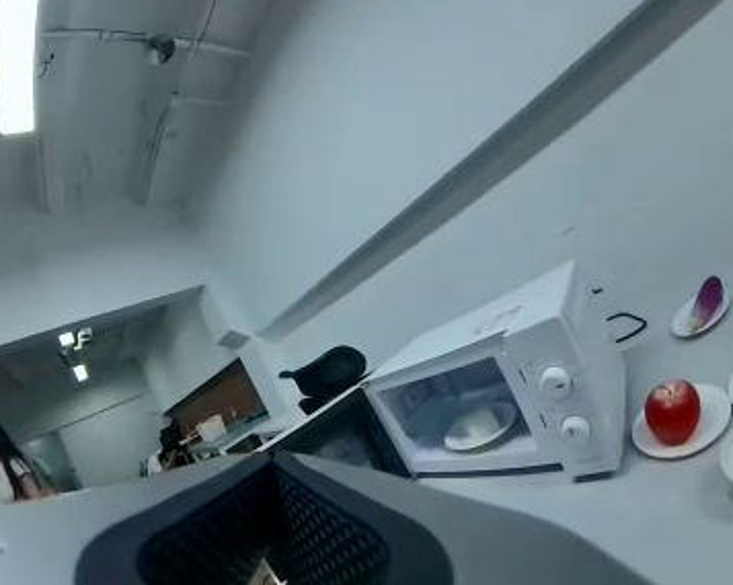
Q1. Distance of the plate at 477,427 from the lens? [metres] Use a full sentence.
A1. From the viewpoint of this photo, the plate at 477,427 is 0.583 m away.

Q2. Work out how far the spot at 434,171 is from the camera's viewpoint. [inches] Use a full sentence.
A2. Looking through the camera, the spot at 434,171 is about 56.3 in away.

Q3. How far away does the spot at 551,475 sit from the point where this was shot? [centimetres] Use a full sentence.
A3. The range from the camera to the spot at 551,475 is 44.5 cm.

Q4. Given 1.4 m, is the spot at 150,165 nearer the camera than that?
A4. nope

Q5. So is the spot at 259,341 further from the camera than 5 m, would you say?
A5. nope

